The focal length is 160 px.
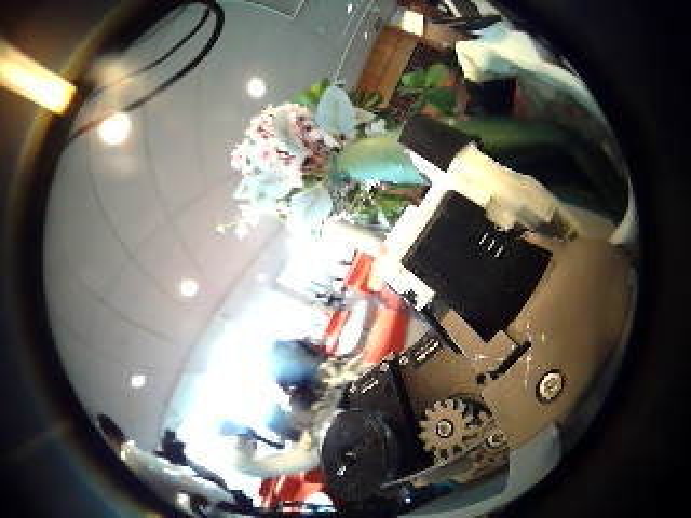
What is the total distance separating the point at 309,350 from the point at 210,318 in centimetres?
312.0

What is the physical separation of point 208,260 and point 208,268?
141 mm

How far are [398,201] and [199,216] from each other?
2.133 metres

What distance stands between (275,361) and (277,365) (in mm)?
10

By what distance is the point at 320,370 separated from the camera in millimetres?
242

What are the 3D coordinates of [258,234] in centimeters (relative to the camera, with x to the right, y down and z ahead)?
(-168.4, -42.7, 309.4)

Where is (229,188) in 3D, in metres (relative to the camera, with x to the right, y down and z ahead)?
(-1.515, -0.908, 1.866)

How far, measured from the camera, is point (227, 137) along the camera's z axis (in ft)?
4.601

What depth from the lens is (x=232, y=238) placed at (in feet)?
7.632

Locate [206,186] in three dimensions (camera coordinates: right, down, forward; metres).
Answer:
(-1.561, -0.795, 1.455)

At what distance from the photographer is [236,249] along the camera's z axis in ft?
8.328

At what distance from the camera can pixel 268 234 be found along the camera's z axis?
11.639 feet

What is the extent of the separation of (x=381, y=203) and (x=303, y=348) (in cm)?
99.7

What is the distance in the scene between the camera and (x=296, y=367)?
0.780 feet

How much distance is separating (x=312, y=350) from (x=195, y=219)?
212.0 centimetres

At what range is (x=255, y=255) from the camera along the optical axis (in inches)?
129.67

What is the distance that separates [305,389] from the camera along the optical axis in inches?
8.60

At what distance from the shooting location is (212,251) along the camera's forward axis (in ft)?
6.445
